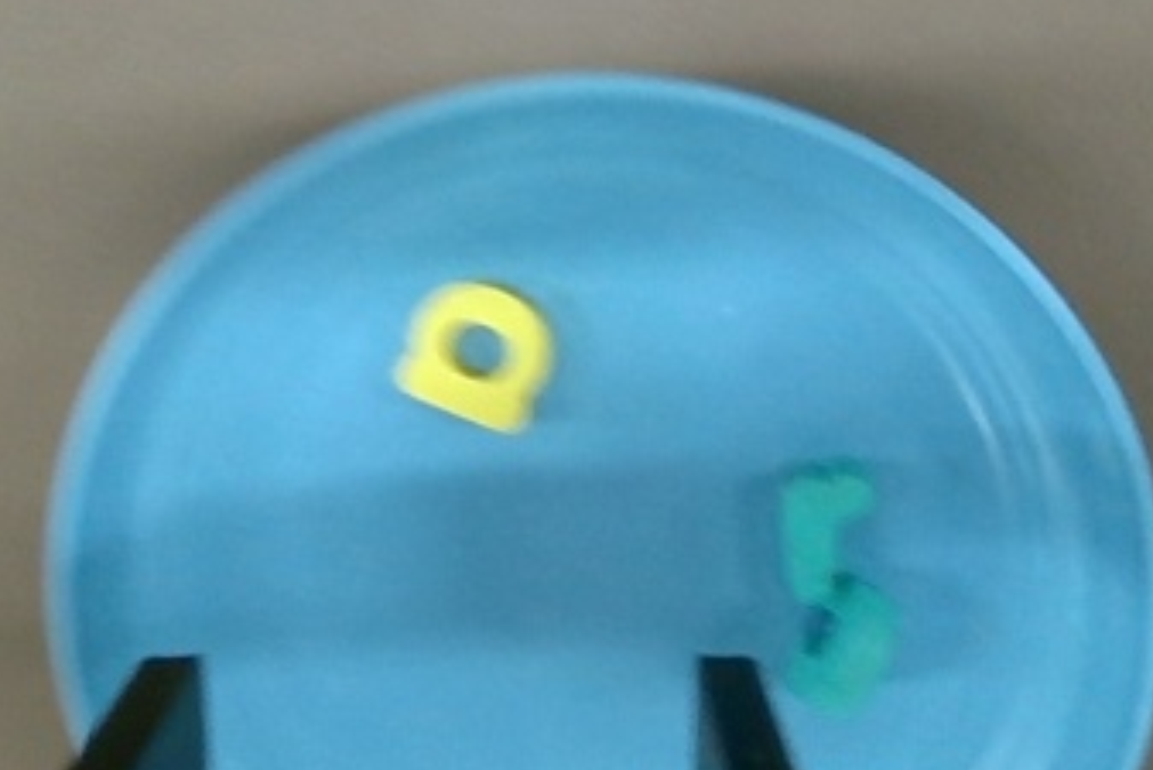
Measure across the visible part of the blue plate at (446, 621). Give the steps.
Real span ≈ 19.1 cm
Edge pixels: (74, 720), (1101, 361)
Apparent span = sqrt((1101 - 74)^2 + (720 - 361)^2) = 1088 px
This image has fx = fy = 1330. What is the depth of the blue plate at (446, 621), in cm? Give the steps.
Depth = focal length * real span / apparent span = 1330 * 19.1 / 1088 = 23.3 cm
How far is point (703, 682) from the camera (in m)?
0.149
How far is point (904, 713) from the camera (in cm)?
25.0
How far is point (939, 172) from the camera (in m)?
0.241
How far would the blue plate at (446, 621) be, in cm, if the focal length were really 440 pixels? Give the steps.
Depth = focal length * real span / apparent span = 440 * 19.1 / 1088 = 7.7 cm
